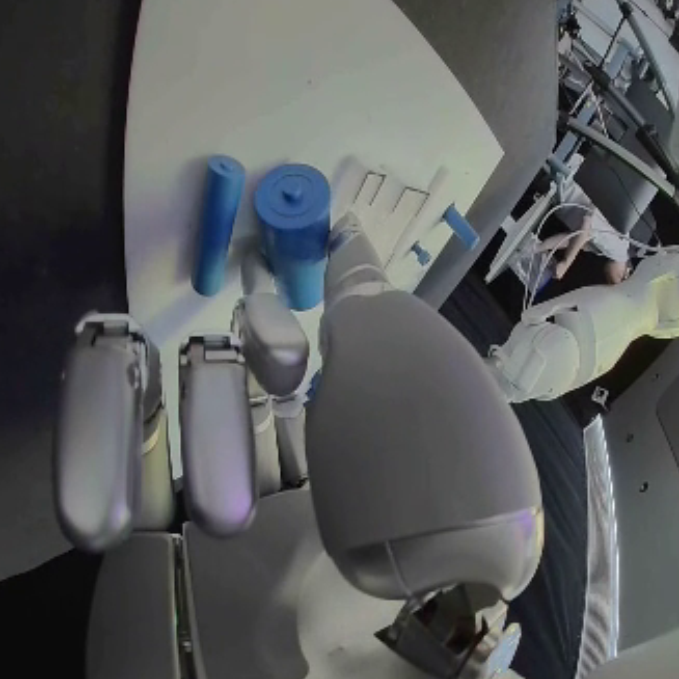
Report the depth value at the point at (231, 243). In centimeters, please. 12.3 centimeters.
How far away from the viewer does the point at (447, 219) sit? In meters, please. 0.262 meters.
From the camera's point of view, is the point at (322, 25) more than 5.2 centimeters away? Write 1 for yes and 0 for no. 1
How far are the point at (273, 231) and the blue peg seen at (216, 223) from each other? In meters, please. 0.022 meters.
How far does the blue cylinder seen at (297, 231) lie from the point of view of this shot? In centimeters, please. 10.4 centimeters.
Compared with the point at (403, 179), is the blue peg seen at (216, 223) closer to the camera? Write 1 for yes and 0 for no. 1
